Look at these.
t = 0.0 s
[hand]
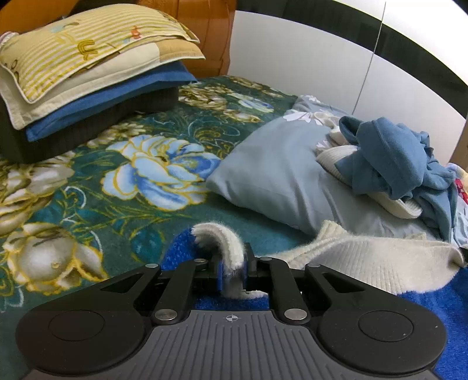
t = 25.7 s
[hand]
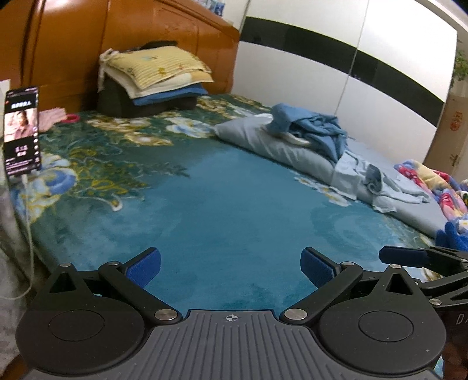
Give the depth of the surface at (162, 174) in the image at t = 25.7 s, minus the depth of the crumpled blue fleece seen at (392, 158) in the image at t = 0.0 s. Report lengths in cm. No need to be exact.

20 centimetres

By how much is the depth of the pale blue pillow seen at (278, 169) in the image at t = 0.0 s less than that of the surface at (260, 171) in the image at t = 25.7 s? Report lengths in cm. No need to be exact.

28 centimetres

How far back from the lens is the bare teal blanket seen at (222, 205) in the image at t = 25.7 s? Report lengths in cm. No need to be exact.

36 centimetres

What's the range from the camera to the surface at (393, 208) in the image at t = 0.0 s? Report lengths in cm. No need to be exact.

22 centimetres

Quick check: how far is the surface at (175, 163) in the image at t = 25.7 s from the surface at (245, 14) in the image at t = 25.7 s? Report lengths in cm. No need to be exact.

204 centimetres

